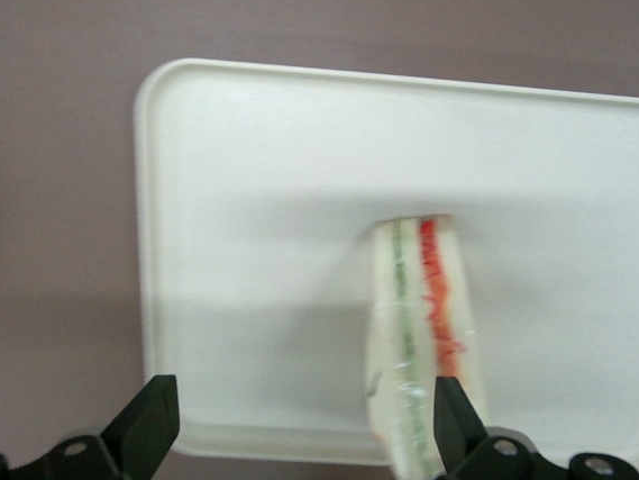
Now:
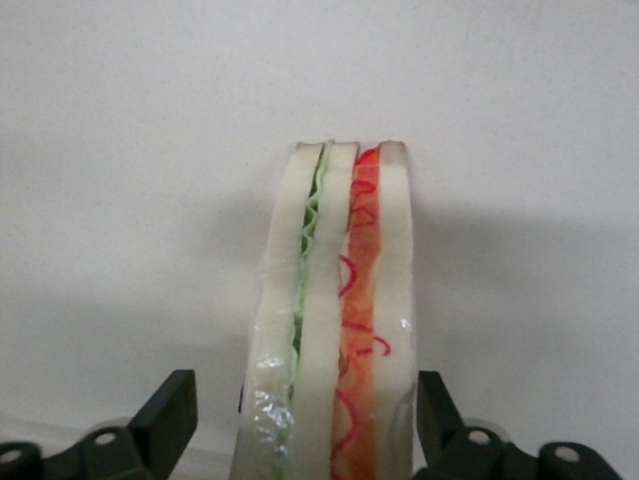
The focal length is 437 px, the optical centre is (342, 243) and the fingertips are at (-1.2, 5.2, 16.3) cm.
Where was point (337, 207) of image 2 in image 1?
[416, 265]
